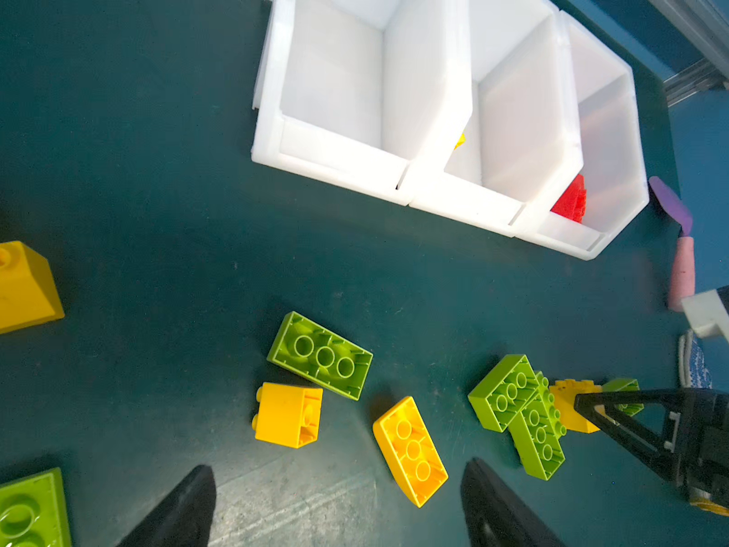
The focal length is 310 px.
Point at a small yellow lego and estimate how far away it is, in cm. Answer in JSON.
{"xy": [289, 415], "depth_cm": 18.1}
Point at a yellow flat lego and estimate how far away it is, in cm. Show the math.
Location: (412, 450)
Opposite edges: (387, 463), (433, 443)
Span in pixels = √((433 - 387)² + (463 - 443)²) = 50 px
Actual span ≈ 3.7 cm
Distance = focal length × actual span / span in pixels = 310 × 3.7 / 50 = 22.9 cm
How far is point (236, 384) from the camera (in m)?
0.20
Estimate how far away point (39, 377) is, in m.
0.16
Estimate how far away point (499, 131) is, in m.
0.30
